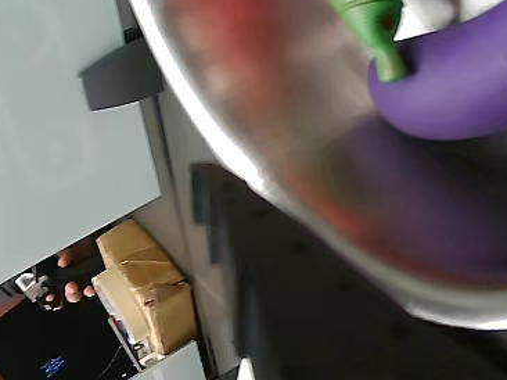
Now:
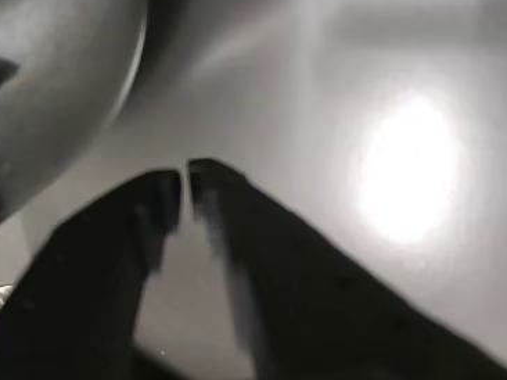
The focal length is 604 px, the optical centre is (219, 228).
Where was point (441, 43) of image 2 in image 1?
out of view
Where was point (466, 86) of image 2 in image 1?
out of view
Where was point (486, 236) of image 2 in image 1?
out of view
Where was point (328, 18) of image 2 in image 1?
out of view
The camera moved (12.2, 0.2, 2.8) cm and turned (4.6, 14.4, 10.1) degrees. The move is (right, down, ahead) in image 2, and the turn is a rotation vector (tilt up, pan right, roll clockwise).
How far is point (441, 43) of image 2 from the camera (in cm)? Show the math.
Match in image 1: out of view, so can't triangulate
Depth by eye ≈ 12.1 cm
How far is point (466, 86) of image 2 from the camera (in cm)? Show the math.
Match in image 1: out of view, so can't triangulate
Depth by eye ≈ 12.3 cm
